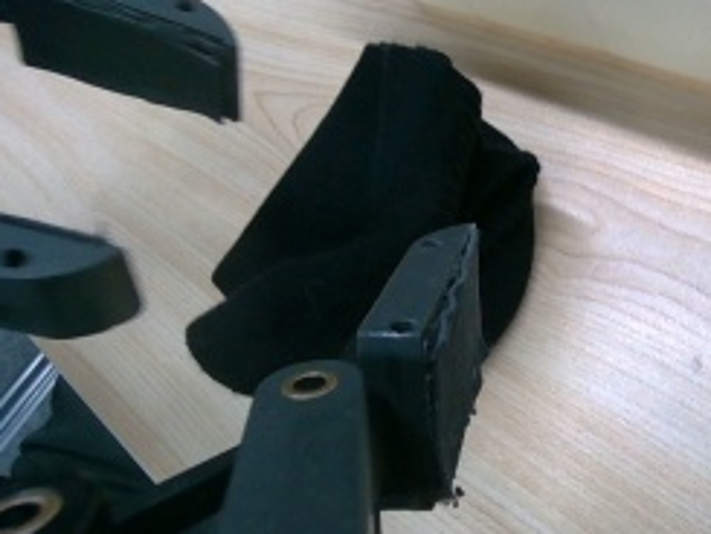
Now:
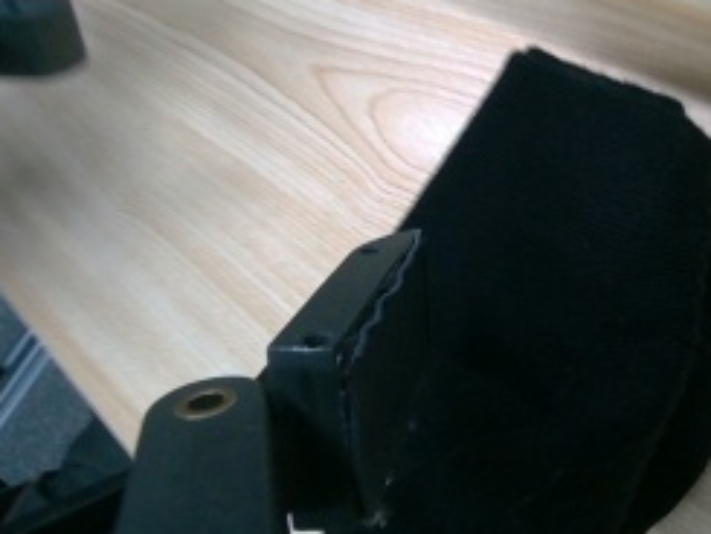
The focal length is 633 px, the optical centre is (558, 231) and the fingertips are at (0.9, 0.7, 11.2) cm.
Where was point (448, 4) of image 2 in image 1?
[358, 42]
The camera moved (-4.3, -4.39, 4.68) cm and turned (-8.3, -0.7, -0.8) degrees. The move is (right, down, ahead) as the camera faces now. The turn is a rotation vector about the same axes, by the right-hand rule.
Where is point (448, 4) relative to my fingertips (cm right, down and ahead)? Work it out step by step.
Match in image 1: (358, 42)
Lens distortion: small
Corrected for the turn = (358, 42) rotated by (8.3, 0.7, 0.8) degrees = (359, -65)
Disparity in x = 359 - 448 = -89 px
Pixels from centre = 359 - 558 = -199 px
Depth = (focal length × move right - pixels from centre × move ahead) / disparity = (633 × (-4.3) - (-199) × 4.68) / (-89) = (-2721.9 - (-931.32)) / (-89) = -1790.58 / (-89) = 20.1 cm
Right of the camera = (x - centre x) × depth / focal length = (448 - 558) × 20.1 / 633 = -3.5 cm
Down from the camera = (y - centre y) × depth / focal length = (4 - 231) × 20.1 / 633 = -7.2 cm
Offset = (right, down, depth) - fingertips = (-3.5, -7.2, 20.1) - (0.9, 0.7, 11.2) = (-4.4, -7.9, 8.9) cm
Would the fingertips close on that exact spot? no
